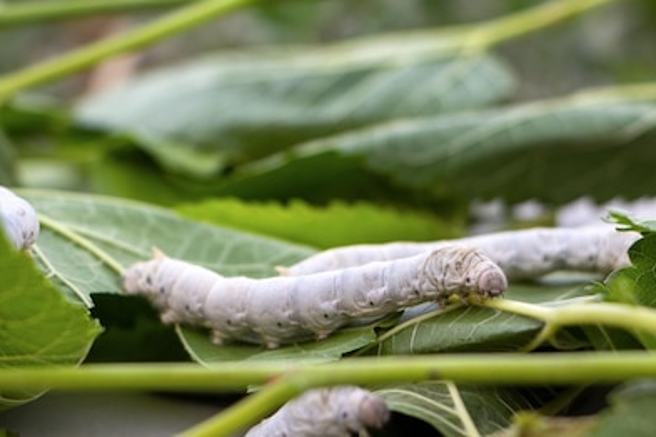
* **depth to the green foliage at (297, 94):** 0.455 m
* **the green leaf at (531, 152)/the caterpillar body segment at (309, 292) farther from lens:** The green leaf
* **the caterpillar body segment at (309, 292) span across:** 0.010 m
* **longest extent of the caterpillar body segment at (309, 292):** 0.063 m
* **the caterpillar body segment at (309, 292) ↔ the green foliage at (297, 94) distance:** 0.147 m
